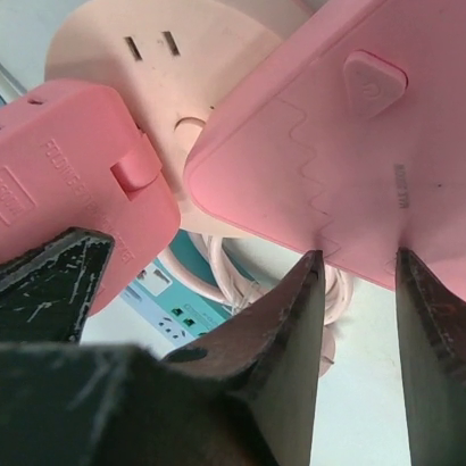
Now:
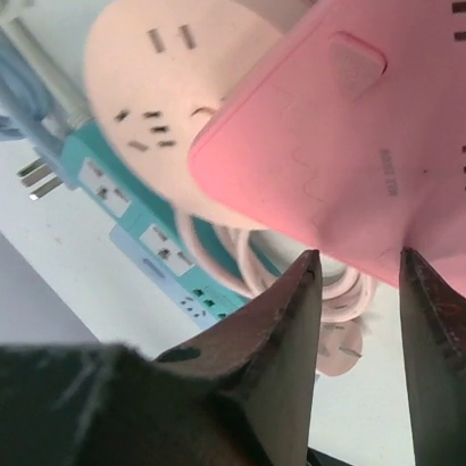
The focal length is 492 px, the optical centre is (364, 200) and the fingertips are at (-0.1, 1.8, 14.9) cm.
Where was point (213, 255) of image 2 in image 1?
[190, 270]
